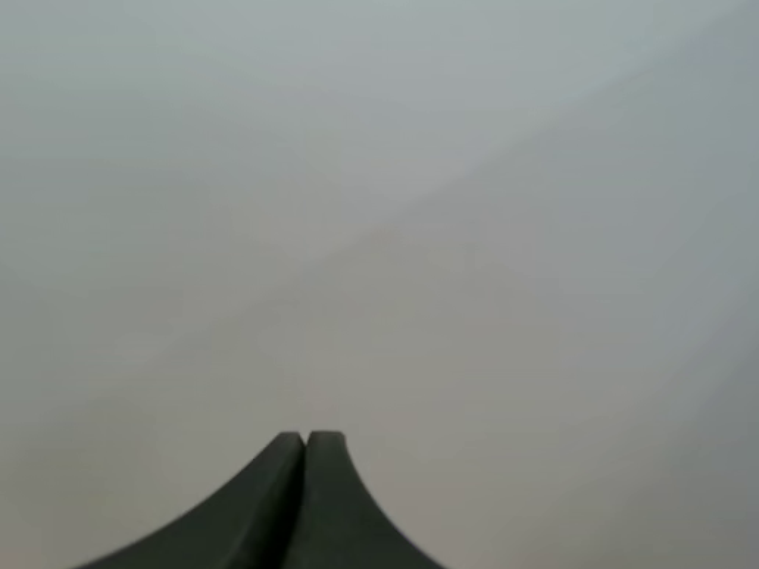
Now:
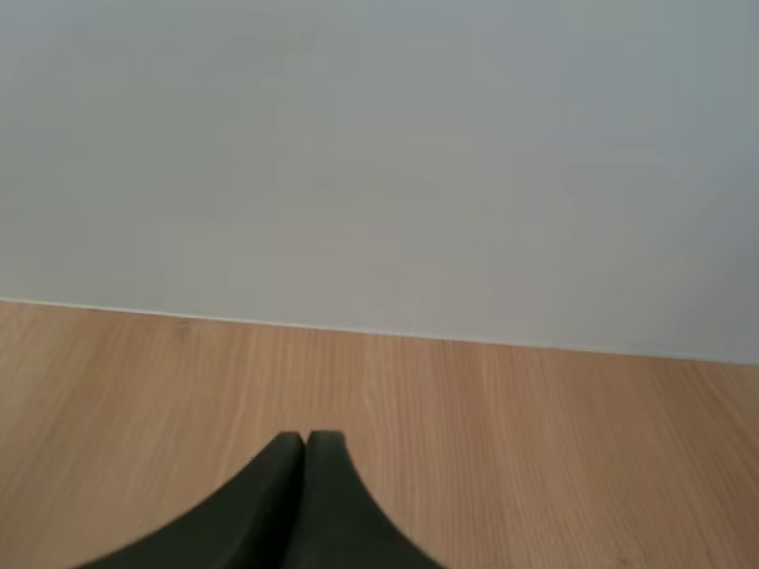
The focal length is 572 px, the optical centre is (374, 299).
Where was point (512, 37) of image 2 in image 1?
[418, 410]
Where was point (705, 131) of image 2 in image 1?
[566, 457]
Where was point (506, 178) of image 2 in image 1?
[426, 493]
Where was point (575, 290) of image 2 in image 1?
[492, 565]
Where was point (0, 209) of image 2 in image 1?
[25, 529]
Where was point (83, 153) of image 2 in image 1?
[100, 489]
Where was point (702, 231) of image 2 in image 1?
[581, 519]
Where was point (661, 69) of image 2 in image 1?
[525, 423]
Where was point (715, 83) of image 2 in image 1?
[565, 429]
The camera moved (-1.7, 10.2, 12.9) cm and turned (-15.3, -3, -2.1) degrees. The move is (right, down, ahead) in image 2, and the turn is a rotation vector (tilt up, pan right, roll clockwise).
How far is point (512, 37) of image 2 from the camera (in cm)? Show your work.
Match in image 1: (418, 410)
Lens distortion: small
Without the rotation = (418, 410) rotated by (15.3, 3, 2.1) degrees = (446, 258)
Shift in y = 258 - 37 = 221 px
Pixels from centre = 258 - 299 = -41 px
Depth = (focal length × move down - pixels from centre × move ahead) / shift = (572 × 10.2 - (-41) × 12.9) / 221 = (5834.4 - (-528.9)) / 221 = 6363.3 / 221 = 28.8 cm
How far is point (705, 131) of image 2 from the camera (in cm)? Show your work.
Match in image 1: (566, 457)
Lens distortion: small
Without the rotation = (566, 457) rotated by (15.3, 3, 2.1) degrees = (589, 309)
Shift in y = 309 - 131 = 178 px
Pixels from centre = 309 - 299 = 10 px
Depth = (focal length × move down - pixels from centre × move ahead) / shift = (572 × 10.2 - 10 × 12.9) / 178 = (5834.4 - 129) / 178 = 5705.4 / 178 = 32.1 cm
